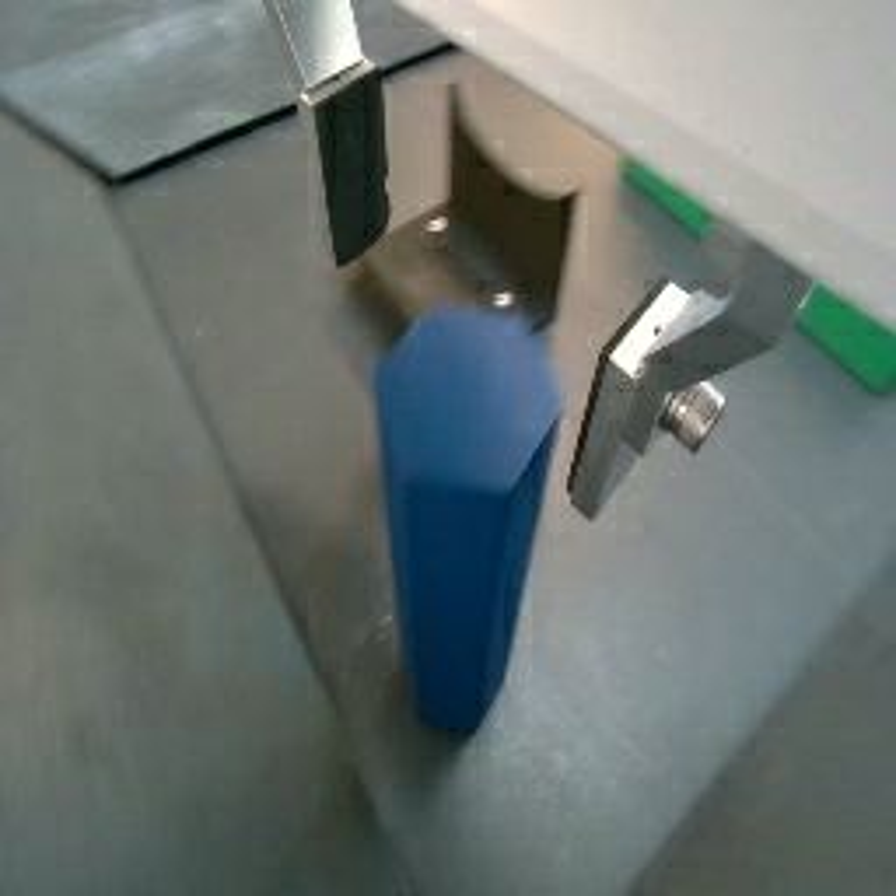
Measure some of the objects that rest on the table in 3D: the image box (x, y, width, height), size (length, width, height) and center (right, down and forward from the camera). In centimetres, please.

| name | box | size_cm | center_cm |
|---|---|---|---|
| blue hexagonal block | [374, 308, 190, 424] | [4.6, 4.5, 15.1] | [0.4, 3.5, 20.2] |

